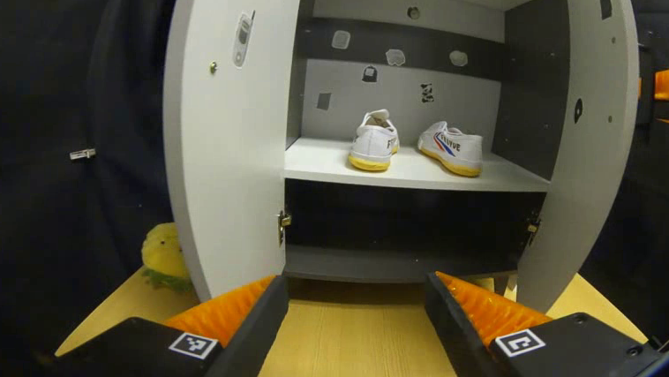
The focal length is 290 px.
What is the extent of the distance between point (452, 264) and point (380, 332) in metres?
0.20

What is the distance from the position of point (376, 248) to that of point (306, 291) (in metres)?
0.19

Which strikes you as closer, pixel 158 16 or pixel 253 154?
pixel 253 154

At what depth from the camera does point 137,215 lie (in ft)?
2.72

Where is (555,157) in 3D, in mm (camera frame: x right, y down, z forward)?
(397, -46, 393)

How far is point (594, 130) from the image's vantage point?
0.27m

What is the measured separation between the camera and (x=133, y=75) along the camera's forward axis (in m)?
0.66

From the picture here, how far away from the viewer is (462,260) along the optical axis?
50.0 centimetres

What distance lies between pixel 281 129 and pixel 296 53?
0.21m

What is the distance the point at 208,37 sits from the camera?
5.55 inches

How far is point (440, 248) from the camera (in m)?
0.54

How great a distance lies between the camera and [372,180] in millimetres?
412

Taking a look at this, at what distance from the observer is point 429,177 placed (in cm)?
42.4

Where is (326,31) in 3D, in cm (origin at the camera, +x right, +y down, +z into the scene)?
(-2.4, -41.8, 57.1)

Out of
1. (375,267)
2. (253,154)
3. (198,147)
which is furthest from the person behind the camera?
(375,267)

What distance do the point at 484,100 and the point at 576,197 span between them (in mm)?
392

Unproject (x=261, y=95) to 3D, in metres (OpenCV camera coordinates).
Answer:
(-0.076, -0.105, 0.266)

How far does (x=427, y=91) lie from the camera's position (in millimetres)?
608

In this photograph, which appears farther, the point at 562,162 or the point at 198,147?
the point at 562,162

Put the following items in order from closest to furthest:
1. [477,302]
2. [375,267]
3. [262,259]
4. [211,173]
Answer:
[477,302], [211,173], [262,259], [375,267]

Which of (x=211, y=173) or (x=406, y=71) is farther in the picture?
(x=406, y=71)

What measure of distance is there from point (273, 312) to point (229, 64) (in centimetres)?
18.7

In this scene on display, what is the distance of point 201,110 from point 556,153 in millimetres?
536
